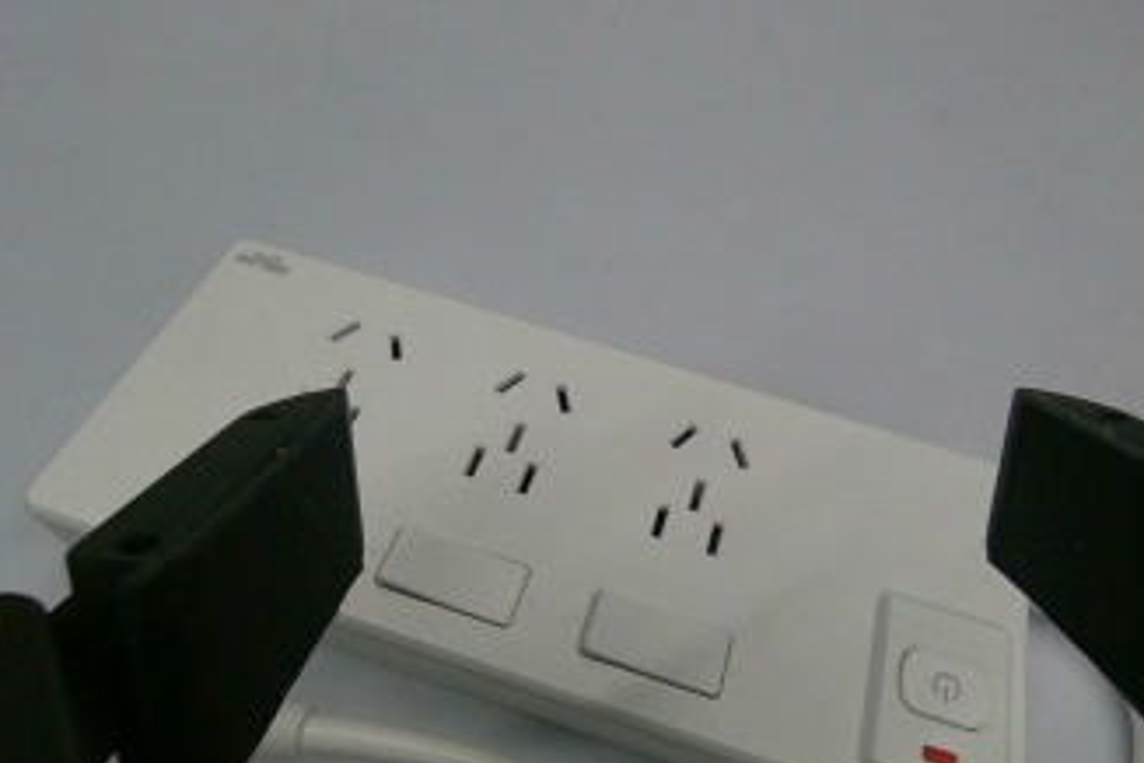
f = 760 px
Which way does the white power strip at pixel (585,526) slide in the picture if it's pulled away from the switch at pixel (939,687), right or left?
left

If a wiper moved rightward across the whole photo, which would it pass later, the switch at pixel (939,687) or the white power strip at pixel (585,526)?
the switch

